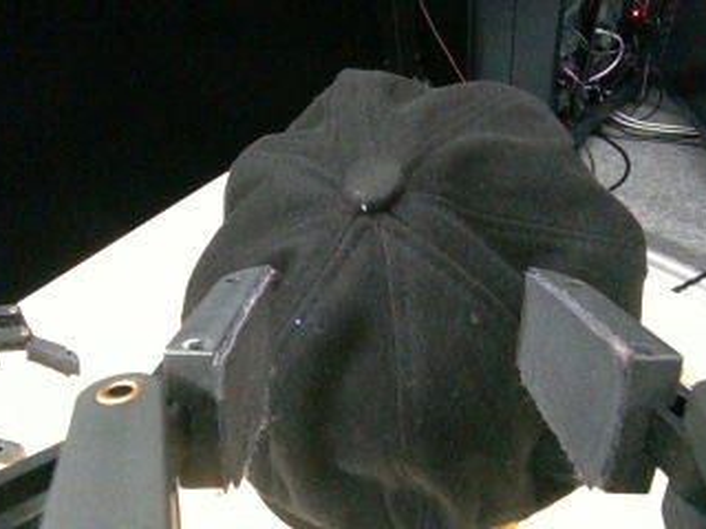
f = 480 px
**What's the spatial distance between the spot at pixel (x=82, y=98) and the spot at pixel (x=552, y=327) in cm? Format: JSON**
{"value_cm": 117.9}

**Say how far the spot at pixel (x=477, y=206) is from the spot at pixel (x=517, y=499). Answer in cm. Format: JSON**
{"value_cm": 11.3}

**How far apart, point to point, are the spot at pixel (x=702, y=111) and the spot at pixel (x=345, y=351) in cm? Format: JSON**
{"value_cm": 155.3}

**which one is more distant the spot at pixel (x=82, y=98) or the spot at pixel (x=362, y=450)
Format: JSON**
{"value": "spot at pixel (x=82, y=98)"}

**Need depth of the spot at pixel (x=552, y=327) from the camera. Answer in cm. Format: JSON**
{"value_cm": 9.1}

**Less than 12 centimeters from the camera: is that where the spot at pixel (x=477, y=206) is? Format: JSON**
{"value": false}

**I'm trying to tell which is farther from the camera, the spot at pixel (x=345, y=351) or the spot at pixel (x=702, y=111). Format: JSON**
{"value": "spot at pixel (x=702, y=111)"}

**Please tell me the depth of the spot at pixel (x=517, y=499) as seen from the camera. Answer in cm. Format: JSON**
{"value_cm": 18.4}

